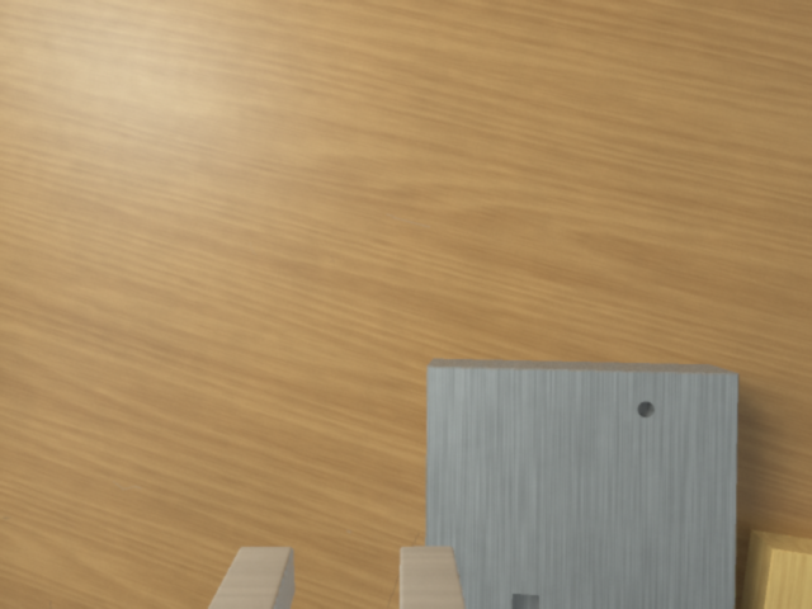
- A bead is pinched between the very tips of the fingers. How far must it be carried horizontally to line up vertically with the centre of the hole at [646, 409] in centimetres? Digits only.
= 7.2
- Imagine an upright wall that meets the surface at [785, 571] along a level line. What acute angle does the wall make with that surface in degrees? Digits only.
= 90
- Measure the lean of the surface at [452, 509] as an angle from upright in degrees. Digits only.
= 90
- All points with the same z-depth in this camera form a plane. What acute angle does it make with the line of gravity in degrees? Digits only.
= 82
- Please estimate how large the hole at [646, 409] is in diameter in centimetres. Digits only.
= 0.5
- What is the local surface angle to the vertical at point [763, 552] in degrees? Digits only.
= 0
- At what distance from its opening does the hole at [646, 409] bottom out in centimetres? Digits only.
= 0.6
